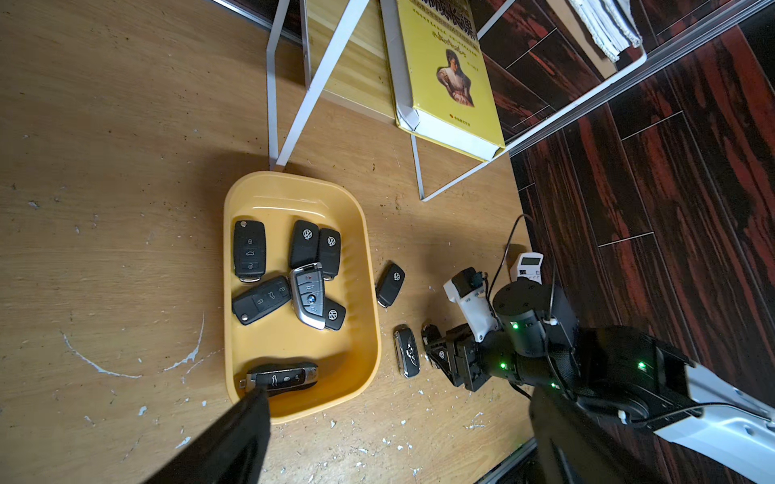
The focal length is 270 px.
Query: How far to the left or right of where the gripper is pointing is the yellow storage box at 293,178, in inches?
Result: left 5.0 inches
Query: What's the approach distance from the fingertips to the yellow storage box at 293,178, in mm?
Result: approximately 270 millimetres
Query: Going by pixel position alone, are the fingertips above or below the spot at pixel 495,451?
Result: above
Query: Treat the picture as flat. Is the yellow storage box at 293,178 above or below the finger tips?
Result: above
